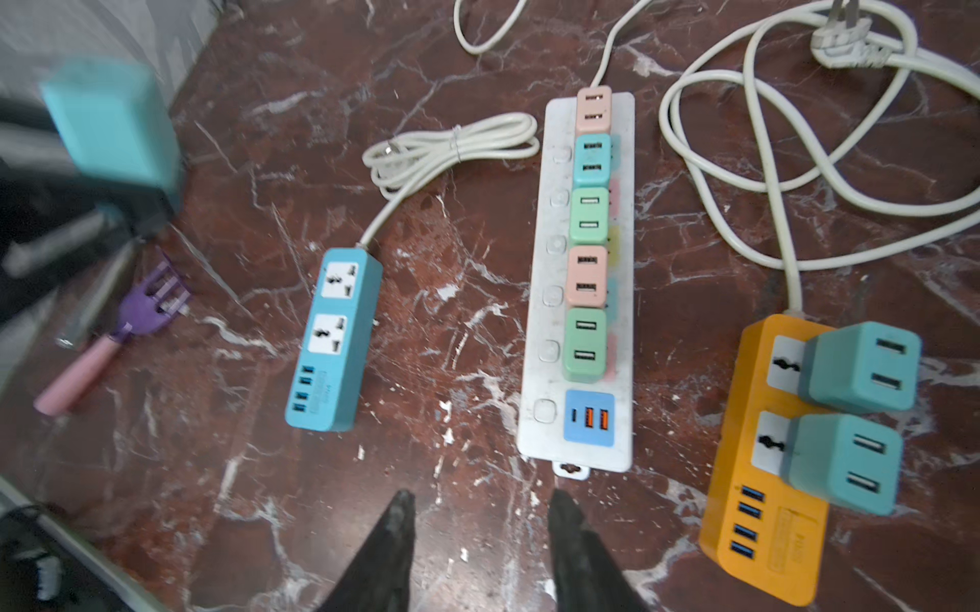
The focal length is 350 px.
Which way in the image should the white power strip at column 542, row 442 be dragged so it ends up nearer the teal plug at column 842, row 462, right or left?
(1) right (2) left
(1)
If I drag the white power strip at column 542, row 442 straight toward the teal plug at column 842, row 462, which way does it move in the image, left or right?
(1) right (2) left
(1)
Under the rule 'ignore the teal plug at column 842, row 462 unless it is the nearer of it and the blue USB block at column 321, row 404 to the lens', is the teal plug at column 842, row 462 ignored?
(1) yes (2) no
(2)
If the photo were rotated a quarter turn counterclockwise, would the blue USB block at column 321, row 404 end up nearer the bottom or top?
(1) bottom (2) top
(1)
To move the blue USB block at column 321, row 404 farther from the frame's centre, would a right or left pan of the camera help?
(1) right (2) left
(1)
